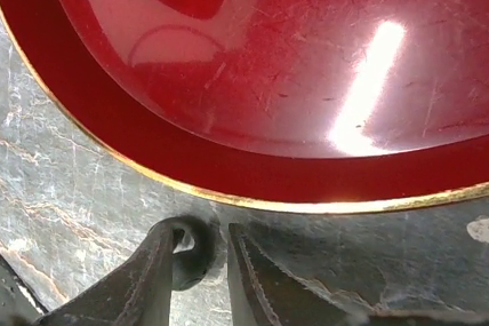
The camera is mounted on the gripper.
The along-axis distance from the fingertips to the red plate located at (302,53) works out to 2.6 centimeters.
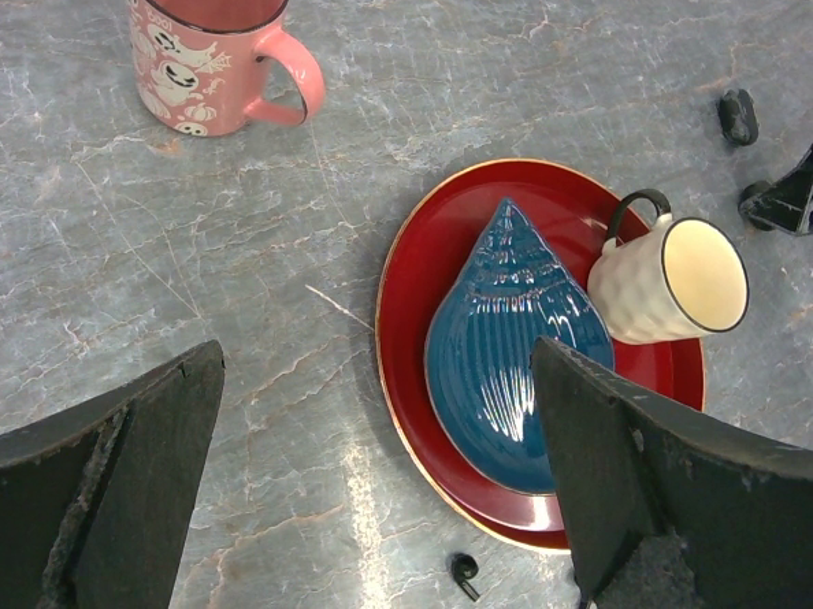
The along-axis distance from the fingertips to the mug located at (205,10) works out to 27.6 centimeters.
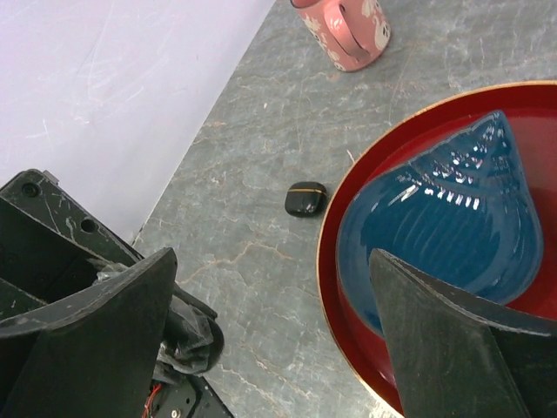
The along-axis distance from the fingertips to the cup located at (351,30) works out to 33.5 centimeters.
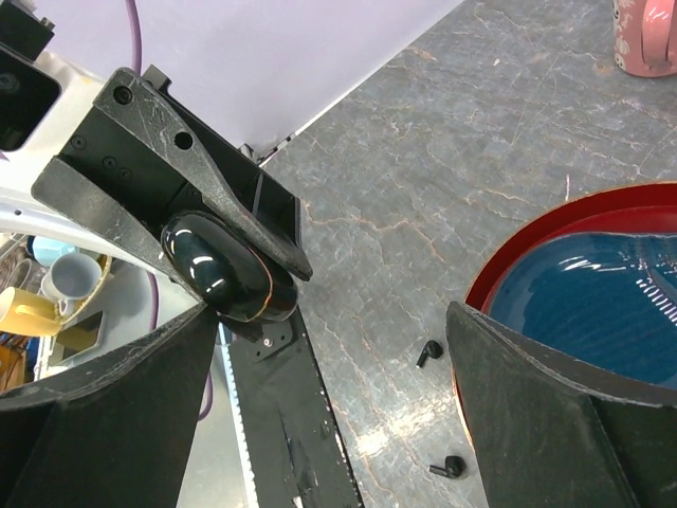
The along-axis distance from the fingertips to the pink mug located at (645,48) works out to 26.3 centimeters.
